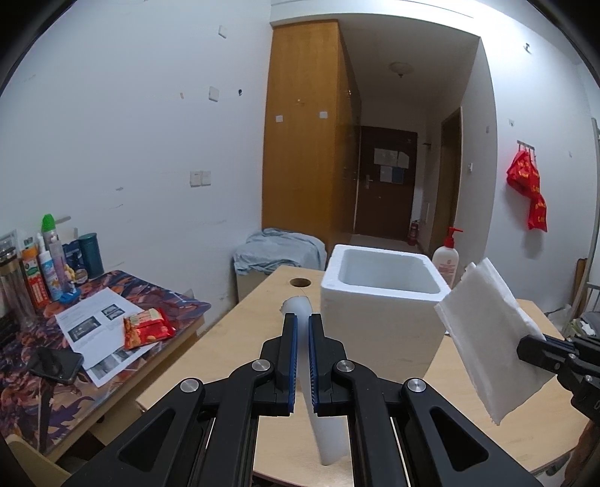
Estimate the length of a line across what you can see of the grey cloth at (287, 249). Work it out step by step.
True size ≈ 70.3 cm
Endpoints: (233, 254), (325, 247)
Size in the image = √((325 - 233)² + (254 - 247)²) = 92 px
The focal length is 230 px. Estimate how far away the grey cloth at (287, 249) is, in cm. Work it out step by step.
Distance from the camera = focal length · true size / size in the image = 230 · 70.3 / 92 = 175.8 cm
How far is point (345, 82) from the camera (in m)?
1.716
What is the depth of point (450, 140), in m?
2.153
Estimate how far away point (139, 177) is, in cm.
76.3
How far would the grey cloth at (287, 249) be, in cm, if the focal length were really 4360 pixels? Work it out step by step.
Distance from the camera = focal length · true size / size in the image = 4360 · 70.3 / 92 = 3331.6 cm
